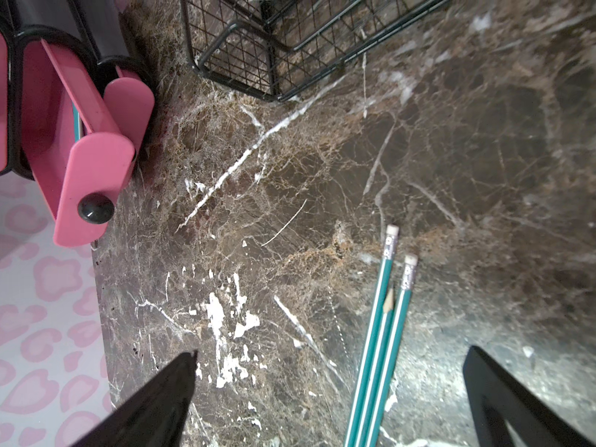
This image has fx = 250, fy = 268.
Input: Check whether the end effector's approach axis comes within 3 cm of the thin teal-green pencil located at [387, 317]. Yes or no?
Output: no
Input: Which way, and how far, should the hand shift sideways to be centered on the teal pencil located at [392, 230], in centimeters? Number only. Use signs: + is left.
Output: -4.2
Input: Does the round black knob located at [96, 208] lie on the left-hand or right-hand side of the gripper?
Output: left
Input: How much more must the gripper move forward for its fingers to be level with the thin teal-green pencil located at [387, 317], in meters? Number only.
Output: 0.057
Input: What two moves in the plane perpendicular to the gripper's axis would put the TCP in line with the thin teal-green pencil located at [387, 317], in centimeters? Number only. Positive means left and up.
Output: [-4.1, -3.4]
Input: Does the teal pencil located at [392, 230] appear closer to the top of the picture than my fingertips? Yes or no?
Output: yes
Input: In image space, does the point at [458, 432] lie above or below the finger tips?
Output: below
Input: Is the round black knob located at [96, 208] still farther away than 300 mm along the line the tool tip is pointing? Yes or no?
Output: no
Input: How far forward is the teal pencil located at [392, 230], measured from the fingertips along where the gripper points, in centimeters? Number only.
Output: 7.6
